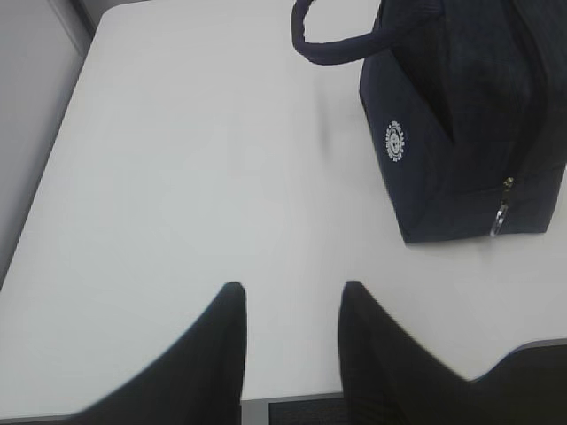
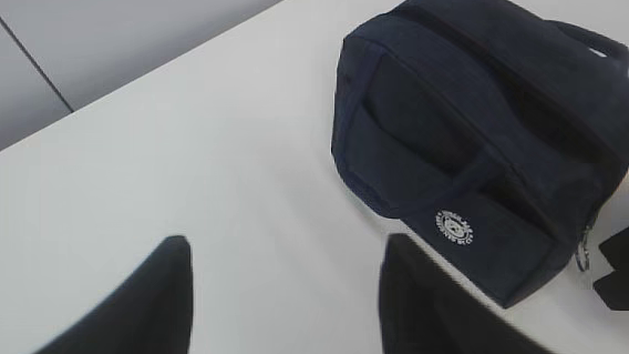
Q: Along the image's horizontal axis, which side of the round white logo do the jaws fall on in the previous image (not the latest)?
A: left
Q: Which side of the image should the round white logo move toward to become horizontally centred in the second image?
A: left
